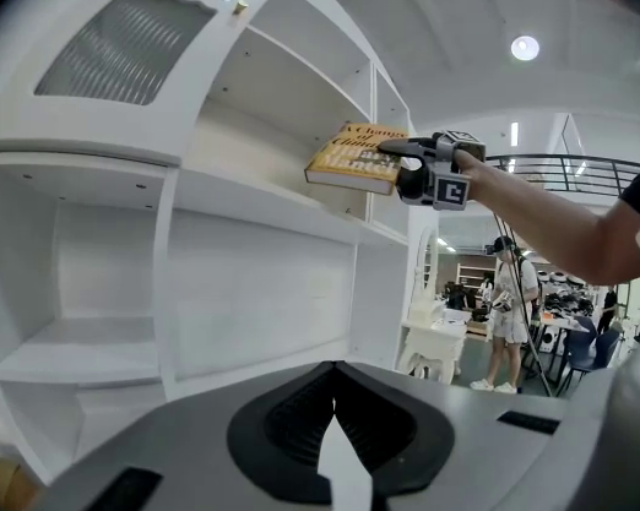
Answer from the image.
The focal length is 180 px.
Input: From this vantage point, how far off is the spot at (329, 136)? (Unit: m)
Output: 0.568 m
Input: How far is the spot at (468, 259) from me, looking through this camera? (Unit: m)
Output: 5.002 m
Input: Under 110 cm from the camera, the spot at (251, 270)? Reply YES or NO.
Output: YES
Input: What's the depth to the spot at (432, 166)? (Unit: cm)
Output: 26.4 cm
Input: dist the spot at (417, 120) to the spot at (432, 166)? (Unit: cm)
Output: 506.6 cm
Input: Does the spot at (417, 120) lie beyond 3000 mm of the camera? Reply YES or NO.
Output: YES
